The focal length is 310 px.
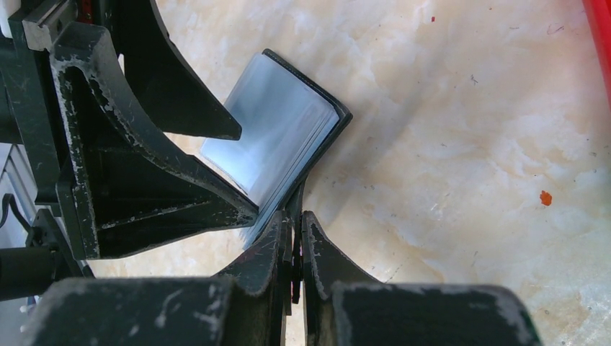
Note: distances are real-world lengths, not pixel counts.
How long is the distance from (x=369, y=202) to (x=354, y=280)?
0.435 feet

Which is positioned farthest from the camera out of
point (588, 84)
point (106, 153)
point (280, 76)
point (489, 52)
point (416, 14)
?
point (280, 76)

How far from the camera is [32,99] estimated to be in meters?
0.11

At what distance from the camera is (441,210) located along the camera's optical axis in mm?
179

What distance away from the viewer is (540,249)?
153 mm

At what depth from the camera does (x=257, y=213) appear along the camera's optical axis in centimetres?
18.0

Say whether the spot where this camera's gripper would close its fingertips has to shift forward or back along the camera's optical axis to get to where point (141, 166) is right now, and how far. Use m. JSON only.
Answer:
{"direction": "back", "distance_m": 0.019}

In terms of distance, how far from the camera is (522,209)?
15.8 centimetres

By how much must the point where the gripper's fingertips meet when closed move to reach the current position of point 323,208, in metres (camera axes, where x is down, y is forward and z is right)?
(0.003, 0.071, 0.016)

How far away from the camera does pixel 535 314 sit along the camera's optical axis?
0.496 ft

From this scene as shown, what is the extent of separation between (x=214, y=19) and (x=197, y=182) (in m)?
0.23

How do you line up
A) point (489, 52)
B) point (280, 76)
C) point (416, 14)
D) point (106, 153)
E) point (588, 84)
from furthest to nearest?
point (280, 76) → point (416, 14) → point (489, 52) → point (588, 84) → point (106, 153)

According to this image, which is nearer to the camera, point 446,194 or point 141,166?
point 141,166

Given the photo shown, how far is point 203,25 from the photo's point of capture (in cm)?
31.2

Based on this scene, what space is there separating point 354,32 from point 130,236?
0.627 feet

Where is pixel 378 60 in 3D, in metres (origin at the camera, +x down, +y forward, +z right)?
(-0.077, 0.209, 0.049)

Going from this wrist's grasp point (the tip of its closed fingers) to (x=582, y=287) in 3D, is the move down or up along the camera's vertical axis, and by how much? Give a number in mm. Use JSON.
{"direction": "down", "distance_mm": 32}

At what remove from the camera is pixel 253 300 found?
4.2 centimetres

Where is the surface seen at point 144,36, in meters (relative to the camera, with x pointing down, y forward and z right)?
(-0.078, 0.172, -0.090)

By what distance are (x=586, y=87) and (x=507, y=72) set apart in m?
0.04

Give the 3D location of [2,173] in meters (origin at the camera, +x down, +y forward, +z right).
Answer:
(-0.003, 0.582, -0.572)

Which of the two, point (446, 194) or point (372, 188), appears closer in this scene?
point (446, 194)

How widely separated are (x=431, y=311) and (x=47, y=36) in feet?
0.42

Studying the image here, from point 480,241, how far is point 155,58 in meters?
0.21

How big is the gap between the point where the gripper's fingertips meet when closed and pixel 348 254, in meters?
0.07

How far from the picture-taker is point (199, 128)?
221 mm
